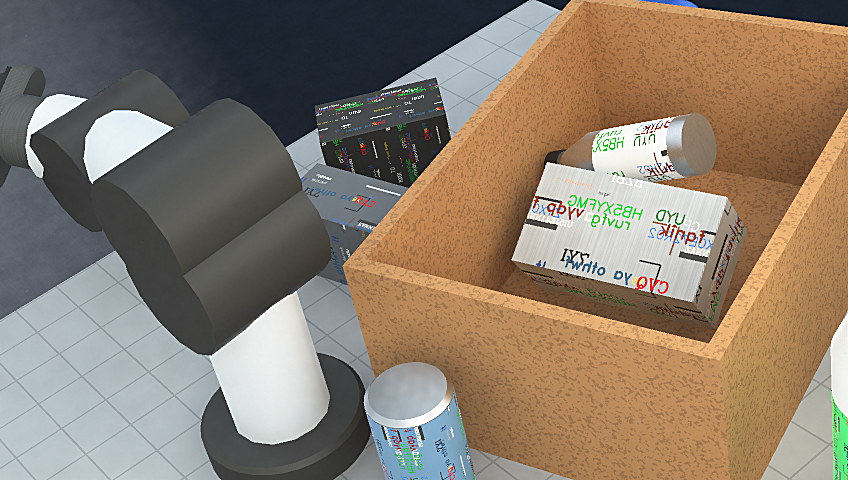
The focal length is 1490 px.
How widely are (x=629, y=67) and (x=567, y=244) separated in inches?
8.70

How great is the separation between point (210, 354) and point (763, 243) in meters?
0.507

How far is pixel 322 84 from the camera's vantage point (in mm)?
3184

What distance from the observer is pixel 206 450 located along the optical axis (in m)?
1.196

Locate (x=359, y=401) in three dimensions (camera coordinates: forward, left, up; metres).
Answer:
(1.200, 0.052, -0.130)

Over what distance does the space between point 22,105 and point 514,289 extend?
18.84 inches

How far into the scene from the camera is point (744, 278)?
4.178 ft

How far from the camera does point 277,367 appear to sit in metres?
1.135

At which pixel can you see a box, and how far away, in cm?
(385, 132), 141.2 cm

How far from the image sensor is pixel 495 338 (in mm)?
1079

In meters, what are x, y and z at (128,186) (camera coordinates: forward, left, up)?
(1.029, 0.203, 0.037)

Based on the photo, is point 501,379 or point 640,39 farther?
point 640,39

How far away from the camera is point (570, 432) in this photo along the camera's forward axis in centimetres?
110.4

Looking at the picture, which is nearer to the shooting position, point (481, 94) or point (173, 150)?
point (173, 150)

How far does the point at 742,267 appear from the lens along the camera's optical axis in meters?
1.285

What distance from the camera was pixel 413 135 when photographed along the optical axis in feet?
4.655

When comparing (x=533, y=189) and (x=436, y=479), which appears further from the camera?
(x=533, y=189)

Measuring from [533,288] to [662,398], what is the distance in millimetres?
305
